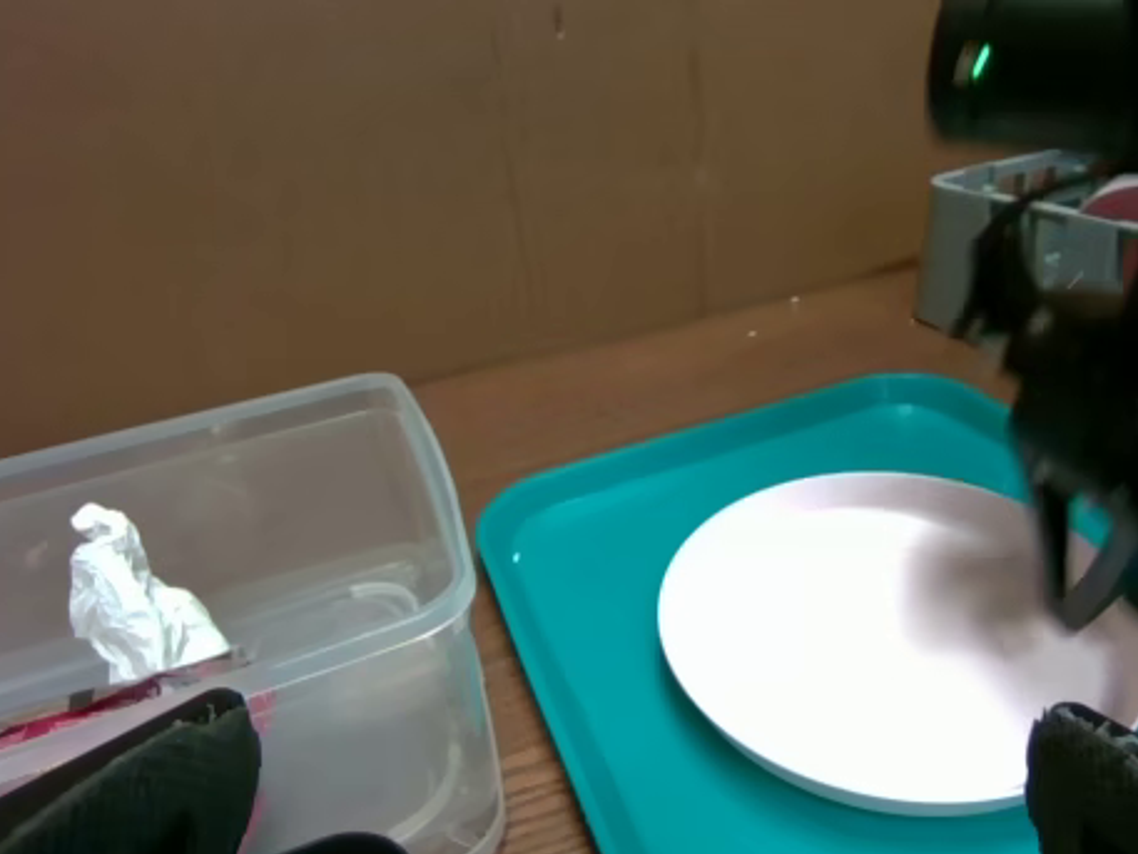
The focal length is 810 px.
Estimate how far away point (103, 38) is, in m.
0.45
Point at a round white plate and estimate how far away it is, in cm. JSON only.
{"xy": [847, 651], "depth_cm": 32.3}
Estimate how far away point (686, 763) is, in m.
0.29
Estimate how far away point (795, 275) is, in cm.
68.4
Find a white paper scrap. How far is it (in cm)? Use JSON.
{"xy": [133, 598], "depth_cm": 27.6}
